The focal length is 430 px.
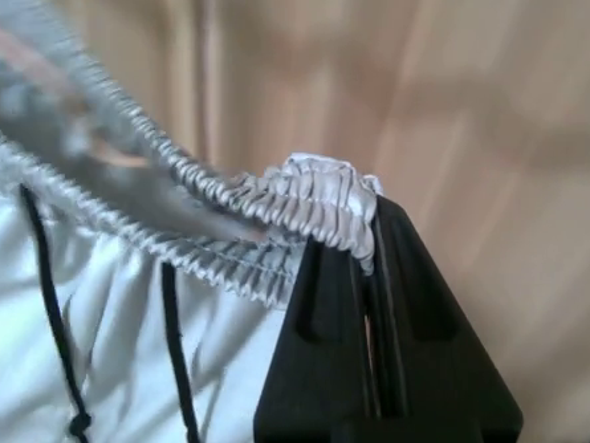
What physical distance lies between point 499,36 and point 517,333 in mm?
515

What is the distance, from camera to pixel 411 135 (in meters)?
0.555

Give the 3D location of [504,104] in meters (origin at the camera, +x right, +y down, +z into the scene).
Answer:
(0.245, -0.138, 0.485)

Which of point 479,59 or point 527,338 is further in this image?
point 527,338

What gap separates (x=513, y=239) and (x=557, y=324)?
0.202 meters

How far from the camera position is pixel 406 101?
52.6cm

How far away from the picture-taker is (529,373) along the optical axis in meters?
0.773

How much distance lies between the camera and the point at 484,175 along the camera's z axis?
0.554 metres

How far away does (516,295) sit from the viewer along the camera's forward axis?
66.6cm

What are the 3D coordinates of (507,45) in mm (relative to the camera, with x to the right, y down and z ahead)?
(228, -189, 443)

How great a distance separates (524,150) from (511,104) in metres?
0.067

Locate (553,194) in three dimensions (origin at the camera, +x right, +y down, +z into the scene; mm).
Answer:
(338, -36, 535)

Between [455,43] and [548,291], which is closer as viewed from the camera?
[455,43]

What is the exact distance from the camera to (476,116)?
50.6 centimetres

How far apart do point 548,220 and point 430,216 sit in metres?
0.159

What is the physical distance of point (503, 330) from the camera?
0.730 meters

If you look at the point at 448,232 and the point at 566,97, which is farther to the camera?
the point at 448,232

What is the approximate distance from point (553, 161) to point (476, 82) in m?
0.143

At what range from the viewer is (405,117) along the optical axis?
542 mm

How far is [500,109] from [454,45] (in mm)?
95

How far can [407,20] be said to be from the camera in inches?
18.35
